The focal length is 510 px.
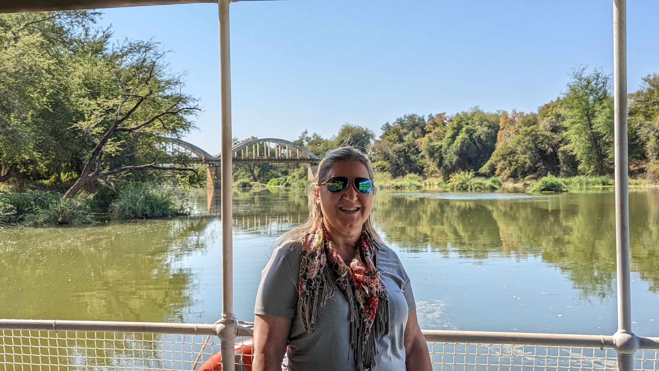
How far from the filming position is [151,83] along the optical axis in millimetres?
16969

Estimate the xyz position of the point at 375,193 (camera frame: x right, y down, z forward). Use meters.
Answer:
(0.11, 0.02, 1.19)

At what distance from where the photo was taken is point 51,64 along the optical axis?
13.4 m

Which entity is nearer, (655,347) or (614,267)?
(655,347)

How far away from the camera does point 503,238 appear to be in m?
13.4

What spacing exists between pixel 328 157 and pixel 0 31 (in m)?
14.9

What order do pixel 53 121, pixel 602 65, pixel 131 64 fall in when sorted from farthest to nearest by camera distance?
pixel 602 65
pixel 131 64
pixel 53 121

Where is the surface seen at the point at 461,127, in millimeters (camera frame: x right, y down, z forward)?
(7874, -3451, 30594)

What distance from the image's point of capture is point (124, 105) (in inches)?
623

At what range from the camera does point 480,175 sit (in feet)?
92.6

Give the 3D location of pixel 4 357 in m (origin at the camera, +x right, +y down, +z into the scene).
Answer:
(-1.11, 0.59, 1.76)

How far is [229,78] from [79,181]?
45.3 ft

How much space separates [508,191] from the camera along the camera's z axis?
84.8 feet

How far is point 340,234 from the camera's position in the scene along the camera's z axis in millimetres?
1100

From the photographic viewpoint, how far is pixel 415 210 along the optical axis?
18.8m

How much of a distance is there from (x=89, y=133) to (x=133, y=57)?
14.5 ft

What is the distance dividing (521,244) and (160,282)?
8.57 meters

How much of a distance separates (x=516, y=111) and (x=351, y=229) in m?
36.0

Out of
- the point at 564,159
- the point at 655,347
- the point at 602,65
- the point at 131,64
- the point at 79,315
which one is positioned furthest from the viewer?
the point at 602,65

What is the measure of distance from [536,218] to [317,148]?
11.1m

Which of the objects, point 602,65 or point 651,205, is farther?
point 602,65

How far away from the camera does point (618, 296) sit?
1.30 metres

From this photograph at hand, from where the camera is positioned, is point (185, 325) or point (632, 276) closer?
point (185, 325)
